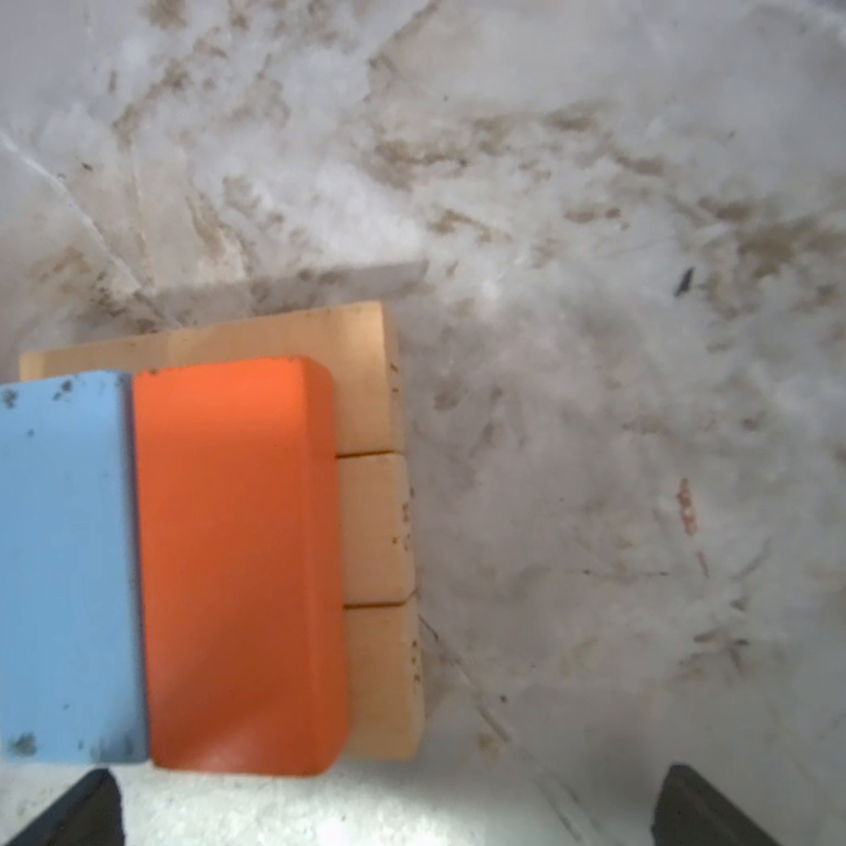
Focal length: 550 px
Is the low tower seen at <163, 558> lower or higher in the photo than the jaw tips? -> Higher.
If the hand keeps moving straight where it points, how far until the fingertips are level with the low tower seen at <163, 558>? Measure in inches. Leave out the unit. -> 0.4
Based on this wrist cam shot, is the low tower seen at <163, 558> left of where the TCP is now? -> Yes.
